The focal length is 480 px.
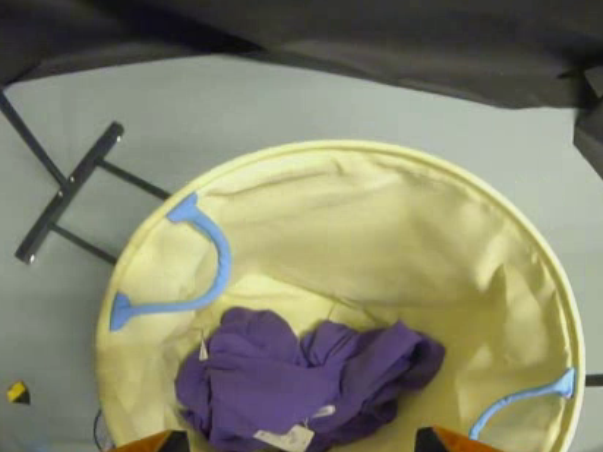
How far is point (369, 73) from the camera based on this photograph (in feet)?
3.179

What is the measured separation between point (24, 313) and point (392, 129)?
850 mm

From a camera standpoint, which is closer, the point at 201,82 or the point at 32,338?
the point at 32,338

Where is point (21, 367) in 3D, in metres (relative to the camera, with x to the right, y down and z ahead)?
(-0.487, 0.280, 0.675)

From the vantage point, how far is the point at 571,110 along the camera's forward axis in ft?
3.729

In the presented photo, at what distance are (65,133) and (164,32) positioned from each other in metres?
0.306

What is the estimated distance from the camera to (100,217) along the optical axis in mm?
803

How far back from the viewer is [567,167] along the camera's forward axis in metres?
1.055

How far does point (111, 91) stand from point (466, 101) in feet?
2.687

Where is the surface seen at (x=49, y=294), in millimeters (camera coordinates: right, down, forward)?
(-445, 138, 733)

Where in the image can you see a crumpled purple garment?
(305, 382)

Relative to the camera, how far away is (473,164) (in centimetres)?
99.7

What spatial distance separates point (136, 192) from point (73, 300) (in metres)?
0.255

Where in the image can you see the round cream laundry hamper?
(539,277)

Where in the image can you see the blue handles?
[223, 256]

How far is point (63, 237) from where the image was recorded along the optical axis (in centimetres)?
77.3

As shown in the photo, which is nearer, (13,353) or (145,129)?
(13,353)

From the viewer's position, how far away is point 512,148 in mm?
1037

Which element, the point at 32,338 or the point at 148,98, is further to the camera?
the point at 148,98

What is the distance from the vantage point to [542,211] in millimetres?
992
